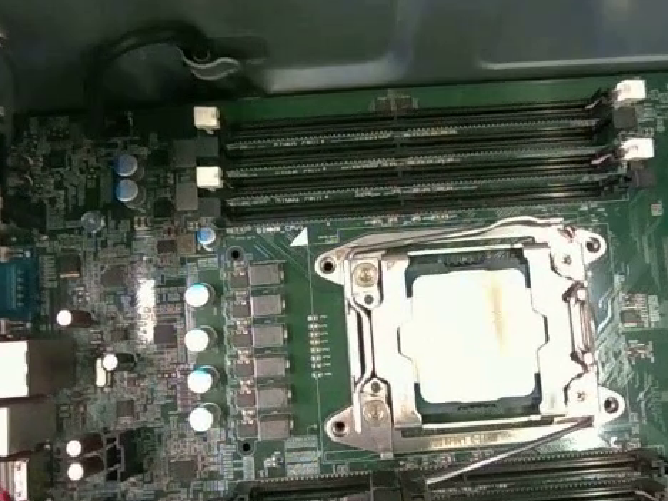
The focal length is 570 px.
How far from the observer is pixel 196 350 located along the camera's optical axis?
0.189 metres

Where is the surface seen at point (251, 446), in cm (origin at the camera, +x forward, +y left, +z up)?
(19.1, 2.8, -6.7)

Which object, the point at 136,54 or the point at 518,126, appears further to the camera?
the point at 518,126

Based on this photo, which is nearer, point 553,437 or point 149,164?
point 553,437

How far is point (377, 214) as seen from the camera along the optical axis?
0.200 meters

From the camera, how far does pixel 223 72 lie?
0.191 metres

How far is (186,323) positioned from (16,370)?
0.052 metres

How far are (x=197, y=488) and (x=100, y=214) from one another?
0.331 feet

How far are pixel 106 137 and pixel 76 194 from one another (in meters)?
0.023

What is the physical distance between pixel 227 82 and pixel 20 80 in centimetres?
6.5

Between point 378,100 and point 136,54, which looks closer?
point 136,54

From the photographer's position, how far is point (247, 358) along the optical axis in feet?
0.639

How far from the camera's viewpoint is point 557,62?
0.197 metres

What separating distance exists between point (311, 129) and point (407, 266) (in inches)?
2.33

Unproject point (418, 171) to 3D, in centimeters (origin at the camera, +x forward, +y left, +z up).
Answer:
(19.9, -3.0, 2.8)

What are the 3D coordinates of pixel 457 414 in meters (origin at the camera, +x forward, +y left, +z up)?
(0.186, -0.042, -0.055)

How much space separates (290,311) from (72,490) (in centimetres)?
9.5

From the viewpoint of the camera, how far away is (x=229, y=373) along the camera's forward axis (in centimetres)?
19.5

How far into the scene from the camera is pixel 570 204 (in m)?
0.197

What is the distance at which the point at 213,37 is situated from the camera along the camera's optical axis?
177 millimetres

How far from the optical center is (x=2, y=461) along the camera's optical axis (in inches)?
7.01
